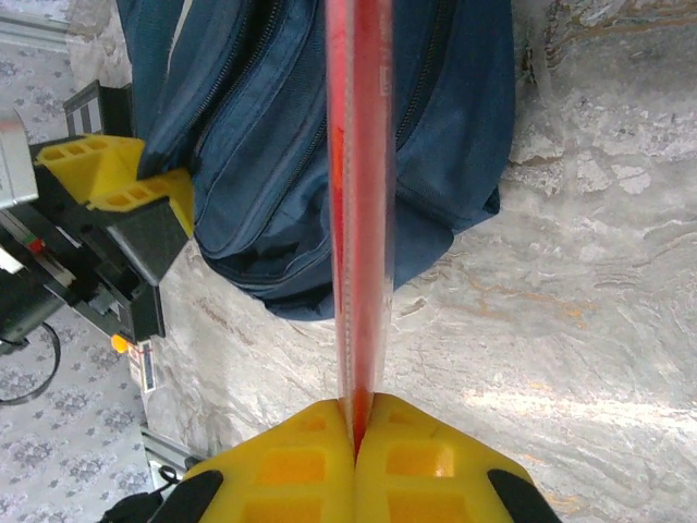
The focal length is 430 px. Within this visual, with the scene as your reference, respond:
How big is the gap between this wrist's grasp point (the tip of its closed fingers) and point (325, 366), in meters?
0.282

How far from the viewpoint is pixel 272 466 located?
0.070m

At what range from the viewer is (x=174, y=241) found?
0.250 m

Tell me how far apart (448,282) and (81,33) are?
742 millimetres

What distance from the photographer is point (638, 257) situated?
195 millimetres

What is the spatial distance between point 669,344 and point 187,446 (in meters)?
0.637

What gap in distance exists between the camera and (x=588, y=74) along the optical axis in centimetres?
19.7

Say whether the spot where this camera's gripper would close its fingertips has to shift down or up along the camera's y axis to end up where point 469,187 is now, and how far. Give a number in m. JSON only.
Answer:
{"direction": "up", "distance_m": 0.073}

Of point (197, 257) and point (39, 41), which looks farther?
point (39, 41)

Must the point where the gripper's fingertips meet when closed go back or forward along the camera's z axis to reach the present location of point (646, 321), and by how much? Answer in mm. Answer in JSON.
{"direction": "forward", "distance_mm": 103}

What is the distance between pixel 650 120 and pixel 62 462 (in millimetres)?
886

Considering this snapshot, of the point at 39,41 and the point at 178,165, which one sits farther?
the point at 39,41

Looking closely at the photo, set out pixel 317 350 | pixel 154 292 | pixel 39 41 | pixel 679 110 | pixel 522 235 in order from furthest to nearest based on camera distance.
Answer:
pixel 39 41 > pixel 154 292 > pixel 317 350 > pixel 522 235 > pixel 679 110

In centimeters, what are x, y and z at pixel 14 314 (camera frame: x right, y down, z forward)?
(-16.7, 2.6, 20.9)

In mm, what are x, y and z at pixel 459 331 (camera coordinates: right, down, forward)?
(69, 44, 269)

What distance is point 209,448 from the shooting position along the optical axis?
57.6cm

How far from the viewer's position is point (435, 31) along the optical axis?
0.579ft

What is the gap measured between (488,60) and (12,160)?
216 millimetres

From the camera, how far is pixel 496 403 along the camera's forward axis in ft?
0.848

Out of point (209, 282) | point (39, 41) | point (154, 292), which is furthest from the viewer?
point (39, 41)

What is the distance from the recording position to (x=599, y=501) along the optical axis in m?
0.224

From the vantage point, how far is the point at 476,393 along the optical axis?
0.876ft

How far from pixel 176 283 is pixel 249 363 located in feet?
0.588

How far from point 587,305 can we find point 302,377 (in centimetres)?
26.0

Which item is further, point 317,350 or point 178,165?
point 317,350

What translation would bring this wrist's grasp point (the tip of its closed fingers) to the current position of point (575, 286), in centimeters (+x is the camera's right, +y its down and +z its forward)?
(11.4, -2.3, 12.3)

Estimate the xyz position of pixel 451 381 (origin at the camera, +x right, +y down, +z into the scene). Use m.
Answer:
(0.067, 0.079, 0.279)
